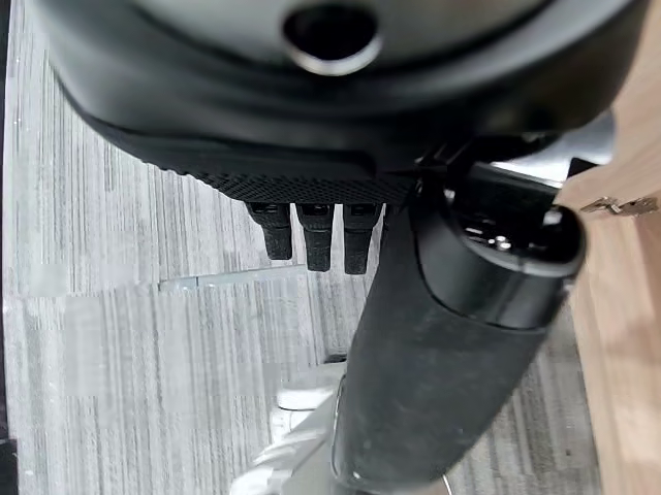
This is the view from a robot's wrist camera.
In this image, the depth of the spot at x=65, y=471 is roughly 24 inches.
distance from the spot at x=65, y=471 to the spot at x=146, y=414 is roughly 8 inches
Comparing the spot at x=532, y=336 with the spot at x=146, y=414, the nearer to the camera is the spot at x=532, y=336.
